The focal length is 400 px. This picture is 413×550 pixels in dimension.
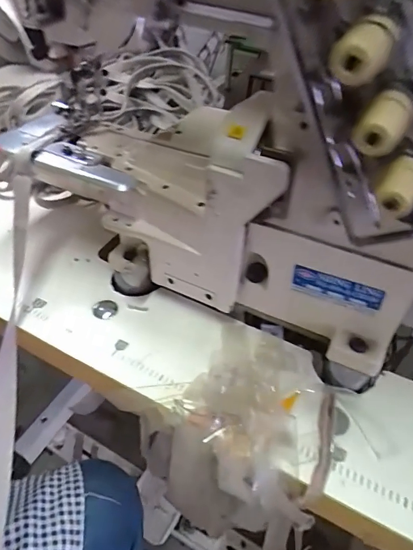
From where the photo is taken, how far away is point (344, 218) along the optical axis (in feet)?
0.898

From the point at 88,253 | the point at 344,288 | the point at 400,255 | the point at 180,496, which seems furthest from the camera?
the point at 88,253

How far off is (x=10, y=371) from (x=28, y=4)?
0.972 ft

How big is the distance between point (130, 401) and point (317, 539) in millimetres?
835

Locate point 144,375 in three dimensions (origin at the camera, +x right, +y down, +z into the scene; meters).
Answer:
(-0.053, 0.086, 0.342)

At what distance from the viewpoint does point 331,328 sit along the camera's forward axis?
0.339 meters

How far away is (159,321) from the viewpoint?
1.271 ft

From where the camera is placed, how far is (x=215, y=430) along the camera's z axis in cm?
29.8

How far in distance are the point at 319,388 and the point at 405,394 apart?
75 millimetres

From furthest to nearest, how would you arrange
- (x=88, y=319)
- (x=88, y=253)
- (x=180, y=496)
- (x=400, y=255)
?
(x=88, y=253) → (x=88, y=319) → (x=180, y=496) → (x=400, y=255)

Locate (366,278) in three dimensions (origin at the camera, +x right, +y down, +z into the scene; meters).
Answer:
(0.119, 0.003, 0.295)

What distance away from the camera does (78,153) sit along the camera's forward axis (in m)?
0.370

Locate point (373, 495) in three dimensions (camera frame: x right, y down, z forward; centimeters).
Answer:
(11.6, 15.4, 27.8)

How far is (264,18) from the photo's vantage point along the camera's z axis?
0.226m

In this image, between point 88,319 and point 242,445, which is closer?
point 242,445

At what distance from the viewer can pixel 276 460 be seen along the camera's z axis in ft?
0.960

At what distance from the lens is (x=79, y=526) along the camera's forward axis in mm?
403

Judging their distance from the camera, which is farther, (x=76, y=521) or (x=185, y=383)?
(x=76, y=521)

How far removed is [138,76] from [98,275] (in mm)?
287

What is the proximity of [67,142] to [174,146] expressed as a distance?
104mm

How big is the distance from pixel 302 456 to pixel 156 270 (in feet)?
0.651

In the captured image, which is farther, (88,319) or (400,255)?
(88,319)

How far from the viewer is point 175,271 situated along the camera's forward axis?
0.365 meters
